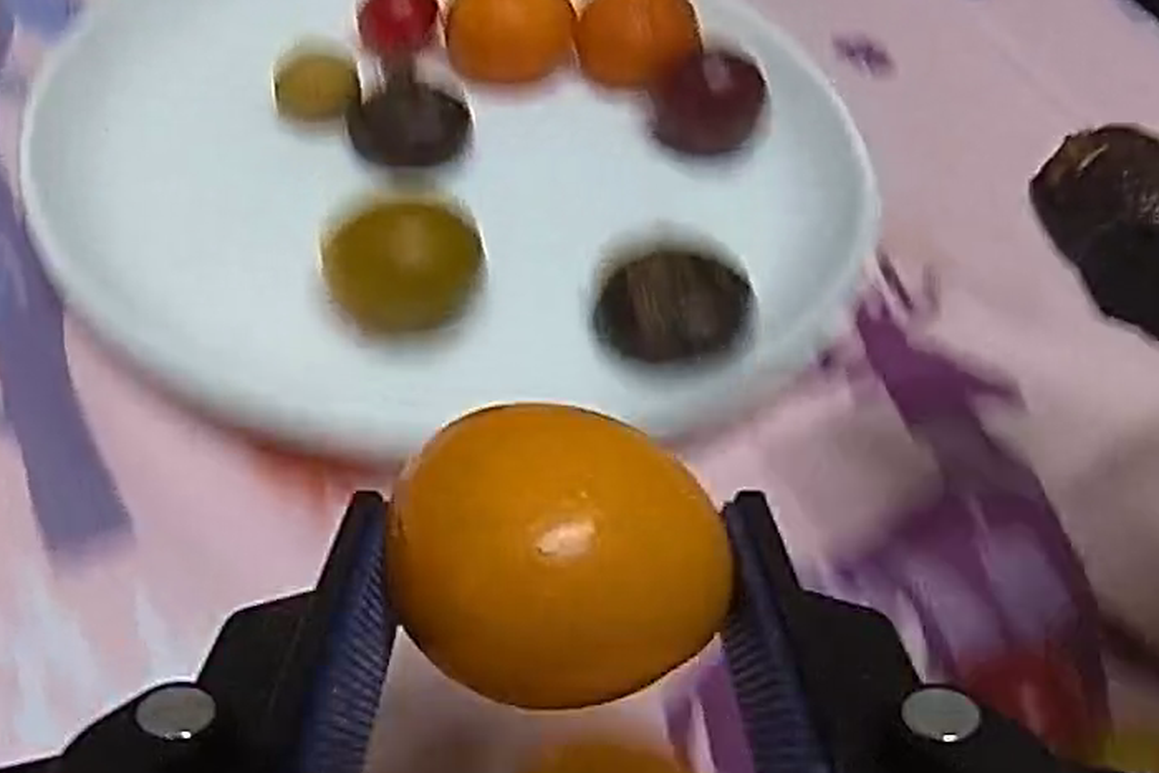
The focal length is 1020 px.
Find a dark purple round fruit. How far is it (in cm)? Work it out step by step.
Pixel: (711, 96)
Edges: (651, 102), (765, 102)
Apparent size = 765 - 651 = 114 px
Actual size ≈ 3.7 cm
Depth = focal length · actual size / apparent size = 1020 · 3.7 / 114 = 33.1 cm
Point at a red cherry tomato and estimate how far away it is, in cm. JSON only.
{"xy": [398, 22], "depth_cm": 33.7}
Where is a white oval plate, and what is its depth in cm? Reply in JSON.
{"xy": [176, 209], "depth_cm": 28.4}
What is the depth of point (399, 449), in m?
0.21
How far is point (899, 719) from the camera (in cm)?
7.5
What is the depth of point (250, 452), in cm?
23.3
